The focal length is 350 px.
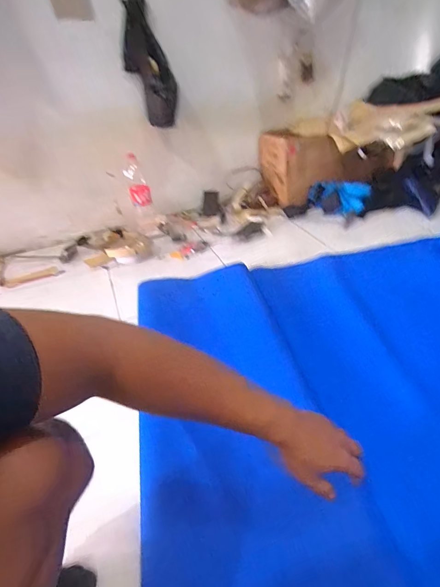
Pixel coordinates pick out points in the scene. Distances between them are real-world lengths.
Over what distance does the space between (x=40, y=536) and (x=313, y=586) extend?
0.746 m

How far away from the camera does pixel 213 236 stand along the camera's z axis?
156.9cm

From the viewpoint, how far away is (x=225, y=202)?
181.0 centimetres

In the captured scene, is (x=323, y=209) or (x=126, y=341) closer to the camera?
(x=126, y=341)

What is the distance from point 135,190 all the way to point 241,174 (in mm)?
521

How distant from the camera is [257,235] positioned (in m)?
1.486

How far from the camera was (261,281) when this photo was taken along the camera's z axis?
1197 millimetres

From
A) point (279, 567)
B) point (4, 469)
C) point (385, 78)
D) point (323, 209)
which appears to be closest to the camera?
point (4, 469)

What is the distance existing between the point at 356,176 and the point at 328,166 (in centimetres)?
14.3

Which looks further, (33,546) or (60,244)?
(60,244)

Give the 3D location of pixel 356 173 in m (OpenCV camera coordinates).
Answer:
(0.639, -0.533, 1.638)

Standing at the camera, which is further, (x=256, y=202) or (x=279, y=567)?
(x=256, y=202)

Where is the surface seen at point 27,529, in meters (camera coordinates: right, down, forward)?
(-0.145, 0.180, 0.251)

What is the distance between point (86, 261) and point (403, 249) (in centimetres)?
118.9

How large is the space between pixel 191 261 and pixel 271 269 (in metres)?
0.349

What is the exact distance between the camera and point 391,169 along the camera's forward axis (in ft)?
5.198

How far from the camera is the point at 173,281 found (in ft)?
3.876

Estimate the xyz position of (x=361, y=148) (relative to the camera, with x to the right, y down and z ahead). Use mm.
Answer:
(627, -611, 1559)

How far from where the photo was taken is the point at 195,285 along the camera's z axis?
1.189 meters

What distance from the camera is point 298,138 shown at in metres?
1.606

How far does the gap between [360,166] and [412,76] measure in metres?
0.698

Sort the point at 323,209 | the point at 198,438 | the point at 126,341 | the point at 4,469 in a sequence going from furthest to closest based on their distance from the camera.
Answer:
the point at 323,209, the point at 198,438, the point at 126,341, the point at 4,469

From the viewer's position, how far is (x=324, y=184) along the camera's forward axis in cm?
163.9
